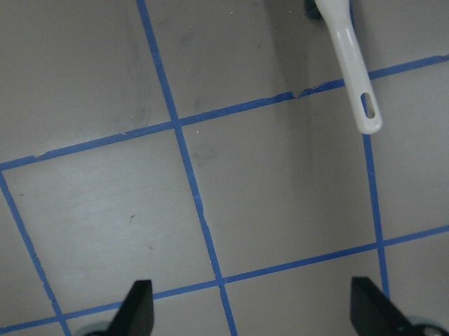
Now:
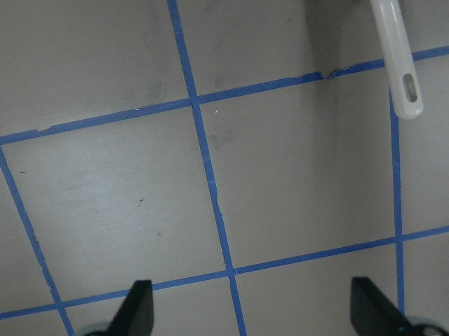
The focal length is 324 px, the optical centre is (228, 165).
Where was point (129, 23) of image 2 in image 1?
[113, 56]
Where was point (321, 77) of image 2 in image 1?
[293, 96]
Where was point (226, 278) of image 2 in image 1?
[216, 287]
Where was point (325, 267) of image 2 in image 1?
[310, 274]
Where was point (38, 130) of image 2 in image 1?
[35, 156]
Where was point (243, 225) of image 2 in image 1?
[229, 236]
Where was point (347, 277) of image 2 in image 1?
[332, 283]
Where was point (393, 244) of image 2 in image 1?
[375, 250]
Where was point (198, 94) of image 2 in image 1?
[179, 117]
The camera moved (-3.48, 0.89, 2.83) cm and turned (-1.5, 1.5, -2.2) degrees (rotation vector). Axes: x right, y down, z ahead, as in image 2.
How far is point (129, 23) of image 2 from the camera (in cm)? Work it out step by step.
In image 1: (113, 56)
Lens distortion: small
With the camera's turn undone = (113, 56) rotated by (1.5, -1.5, 2.2) degrees = (107, 41)
Parallax in x = 107 - 129 = -22 px
Pixels from centre = 107 - 228 = -121 px
Depth = (focal length * move right - pixels from centre * move ahead) / parallax = (324 * (-3.48) - (-121) * 2.83) / (-22) = (-1127.52 - (-342.43)) / (-22) = -785.09 / (-22) = 35.7 cm
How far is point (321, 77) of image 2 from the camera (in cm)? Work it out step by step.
In image 1: (293, 96)
Lens distortion: small
With the camera's turn undone = (293, 96) rotated by (1.5, -1.5, 2.2) degrees = (287, 90)
Parallax in x = 287 - 321 = -34 px
Pixels from centre = 287 - 228 = 59 px
Depth = (focal length * move right - pixels from centre * move ahead) / parallax = (324 * (-3.48) - 59 * 2.83) / (-34) = (-1127.52 - 166.97) / (-34) = -1294.49 / (-34) = 38.1 cm
